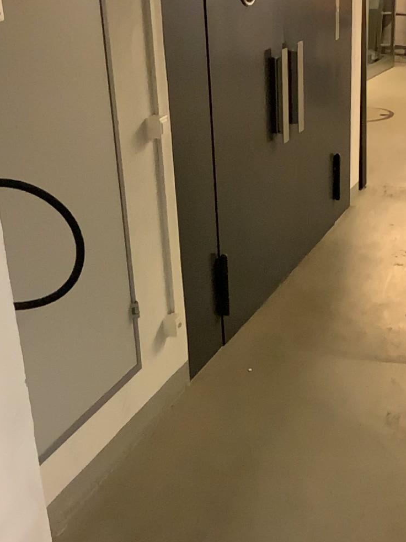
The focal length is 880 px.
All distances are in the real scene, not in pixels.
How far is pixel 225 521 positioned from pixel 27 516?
3.97 feet

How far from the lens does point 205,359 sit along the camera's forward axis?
389cm

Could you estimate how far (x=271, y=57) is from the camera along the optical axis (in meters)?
4.29

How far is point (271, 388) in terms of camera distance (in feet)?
12.0

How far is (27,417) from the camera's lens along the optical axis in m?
1.81

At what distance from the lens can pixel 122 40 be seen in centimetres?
294

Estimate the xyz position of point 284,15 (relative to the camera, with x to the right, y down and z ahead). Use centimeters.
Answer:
(41, -128, 443)

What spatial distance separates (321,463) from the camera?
3.14 metres

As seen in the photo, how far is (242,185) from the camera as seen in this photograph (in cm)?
406

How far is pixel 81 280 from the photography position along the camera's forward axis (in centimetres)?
280

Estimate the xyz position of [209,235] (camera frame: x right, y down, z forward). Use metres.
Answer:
(0.03, -0.15, 3.77)

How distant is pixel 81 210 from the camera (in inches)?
110

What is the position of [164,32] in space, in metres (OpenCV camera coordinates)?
(-0.14, -0.84, 3.14)
